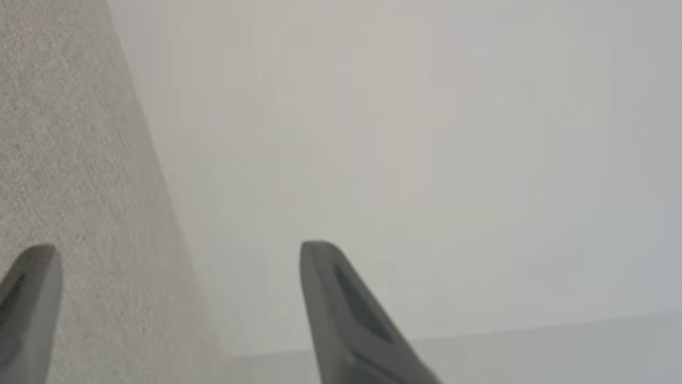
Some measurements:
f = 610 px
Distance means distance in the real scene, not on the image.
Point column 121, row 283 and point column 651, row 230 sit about 657 mm from each other.
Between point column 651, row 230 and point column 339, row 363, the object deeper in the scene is point column 651, row 230.
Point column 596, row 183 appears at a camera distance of 744 mm.
